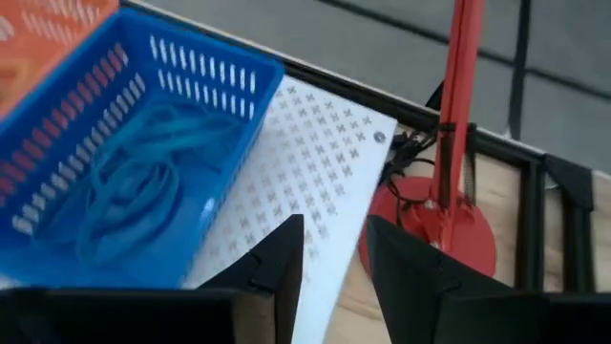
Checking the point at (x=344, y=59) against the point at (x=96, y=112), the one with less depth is the point at (x=96, y=112).
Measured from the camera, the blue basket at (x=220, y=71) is 20.1cm away.
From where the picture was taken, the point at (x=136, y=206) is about 19.2cm away.
